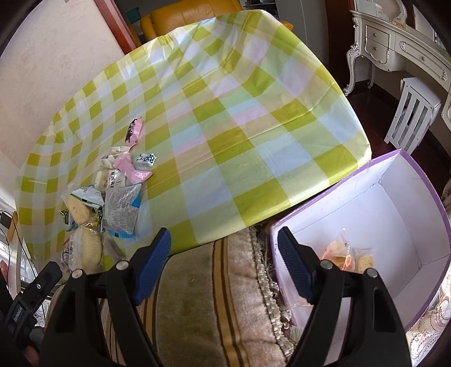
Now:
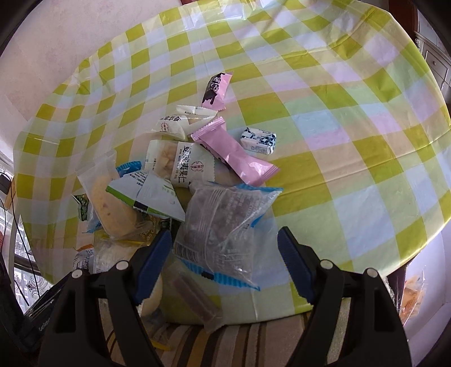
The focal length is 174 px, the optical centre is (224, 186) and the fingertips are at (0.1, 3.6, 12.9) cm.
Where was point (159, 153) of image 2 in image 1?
[101, 178]
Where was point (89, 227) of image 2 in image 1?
[69, 227]
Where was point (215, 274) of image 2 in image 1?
[118, 232]
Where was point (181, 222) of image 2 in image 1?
[102, 207]
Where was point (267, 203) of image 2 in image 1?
[132, 190]
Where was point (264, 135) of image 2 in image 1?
[146, 155]
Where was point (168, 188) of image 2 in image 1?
[98, 192]
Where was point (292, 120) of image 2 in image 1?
[170, 140]
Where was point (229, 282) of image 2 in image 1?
[124, 236]
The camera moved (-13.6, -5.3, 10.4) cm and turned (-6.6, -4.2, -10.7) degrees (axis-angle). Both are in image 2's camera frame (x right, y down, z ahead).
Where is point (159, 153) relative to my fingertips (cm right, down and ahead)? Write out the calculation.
In image 1: (101, 178)
Lens distortion: too large to triangulate
Depth by eye ≈ 18.2 cm
Right of the camera ≈ -7.2 cm
Down from the camera ≈ -3.6 cm
From the fingertips = (right, down, depth) - fingertips = (-7.2, -3.6, 18.2) - (0.1, 3.6, 12.9) = (-7.3, -7.2, 5.3) cm
Would closing now pinch that exact spot? no
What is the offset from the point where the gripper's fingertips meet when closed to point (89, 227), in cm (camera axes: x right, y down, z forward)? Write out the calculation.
In image 1: (69, 227)
Lens distortion: too large to triangulate
Depth by eye ≈ 15.3 cm
Right of the camera ≈ -15.7 cm
Down from the camera ≈ 4.8 cm
From the fingertips = (right, down, depth) - fingertips = (-15.7, 4.8, 15.3) - (0.1, 3.6, 12.9) = (-15.8, 1.2, 2.4) cm
Would closing now pinch that exact spot? no
